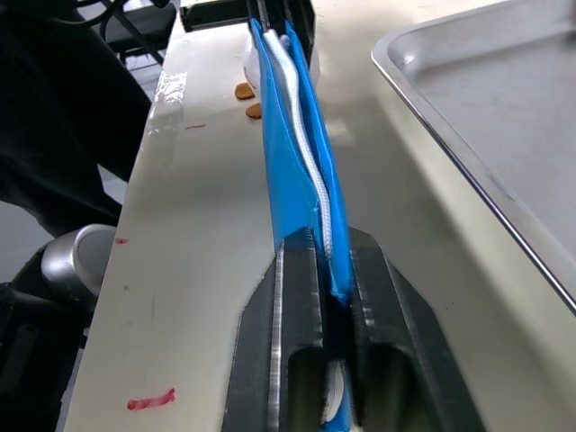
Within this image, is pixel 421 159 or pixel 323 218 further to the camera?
pixel 421 159

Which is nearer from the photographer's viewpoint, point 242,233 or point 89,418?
point 89,418

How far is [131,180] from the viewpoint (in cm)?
24.7

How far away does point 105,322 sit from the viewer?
6.71 inches

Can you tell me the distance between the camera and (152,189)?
23.5cm

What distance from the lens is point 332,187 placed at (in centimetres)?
8.6

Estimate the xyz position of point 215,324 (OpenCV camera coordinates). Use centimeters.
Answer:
(-3.1, 5.1, 16.0)

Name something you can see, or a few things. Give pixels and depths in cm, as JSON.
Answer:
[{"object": "pack", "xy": [293, 153], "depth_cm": 10.4}]

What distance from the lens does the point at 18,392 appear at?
0.819 feet

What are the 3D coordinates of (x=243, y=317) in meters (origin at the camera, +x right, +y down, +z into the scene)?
(-0.008, 0.019, 0.065)

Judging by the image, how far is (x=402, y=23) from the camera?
325mm

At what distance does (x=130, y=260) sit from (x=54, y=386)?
0.172m

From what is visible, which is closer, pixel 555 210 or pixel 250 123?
pixel 555 210

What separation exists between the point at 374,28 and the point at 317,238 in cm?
31.6

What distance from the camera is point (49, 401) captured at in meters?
0.270

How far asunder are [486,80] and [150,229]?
24.5 centimetres

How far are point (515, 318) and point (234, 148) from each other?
0.189 meters

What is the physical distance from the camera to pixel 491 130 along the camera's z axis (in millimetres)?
204
